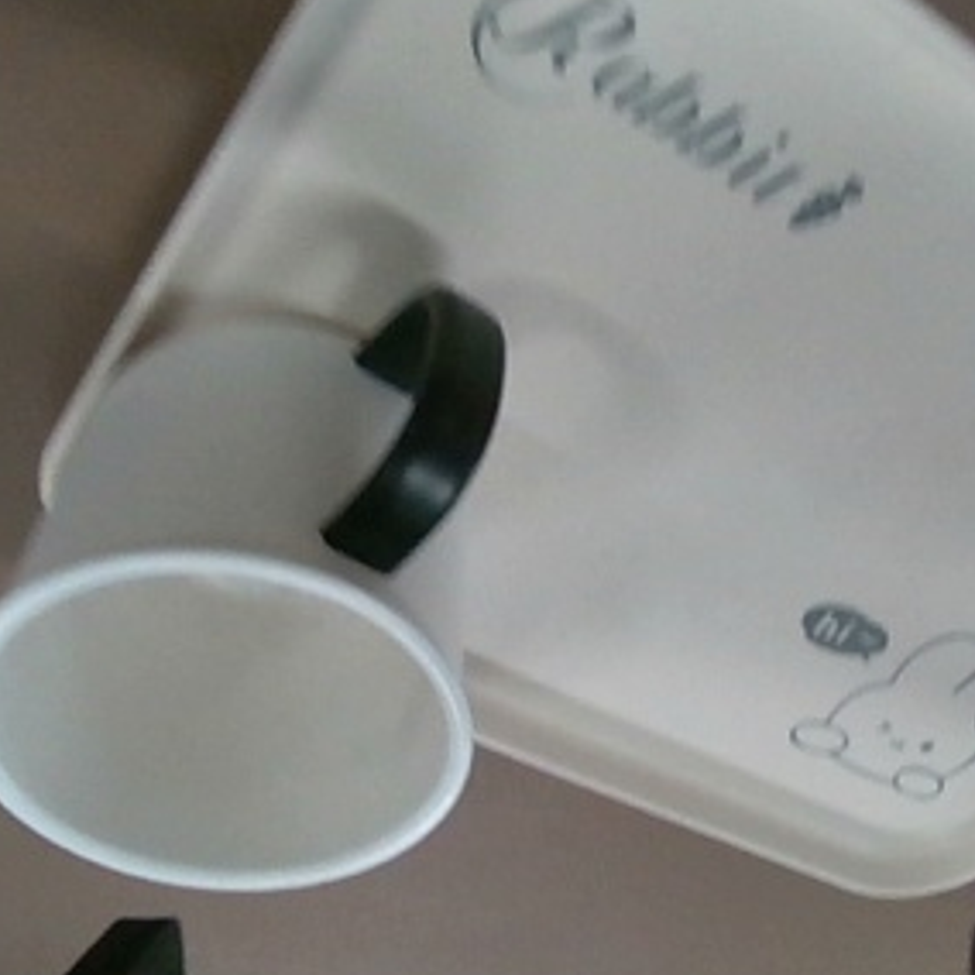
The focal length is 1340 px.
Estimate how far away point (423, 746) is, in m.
0.27
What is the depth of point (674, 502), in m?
0.34
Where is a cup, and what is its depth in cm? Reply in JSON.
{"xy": [211, 698], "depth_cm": 29.9}
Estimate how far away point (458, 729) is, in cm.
25.7
